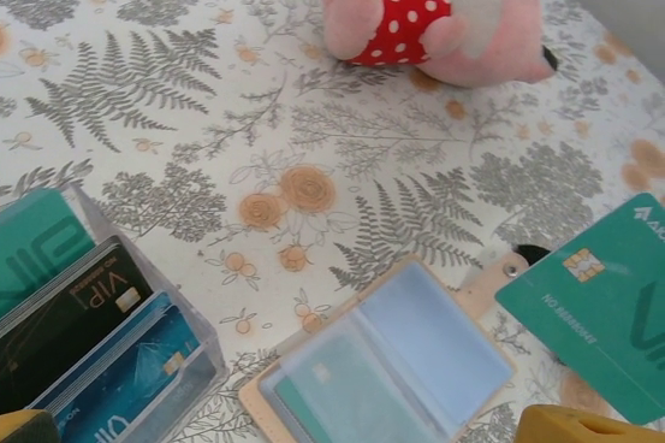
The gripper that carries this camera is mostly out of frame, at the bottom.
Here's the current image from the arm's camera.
Q: What is the depth value of the teal credit card seen at (591, 300)?
A) 6.1 in B) 3.8 in
A: A
Q: Figure out the three-component gripper-frame offset to the pink plush.
A) right: 5.6 in, up: 2.9 in and forward: 12.9 in B) left: 5.6 in, up: 2.9 in and forward: 12.9 in C) left: 5.6 in, down: 2.9 in and forward: 12.9 in D) right: 5.6 in, down: 2.9 in and forward: 12.9 in
A: A
Q: lateral delta fingertips to the card holder seen at (364, 402)
A) left: 1.9 in B) right: 1.9 in
A: B
Q: Along the approach direction, how far must the gripper still advance to reach the card holder seen at (364, 402)?
A) 2.7 in B) 5.4 in C) 3.9 in
A: B
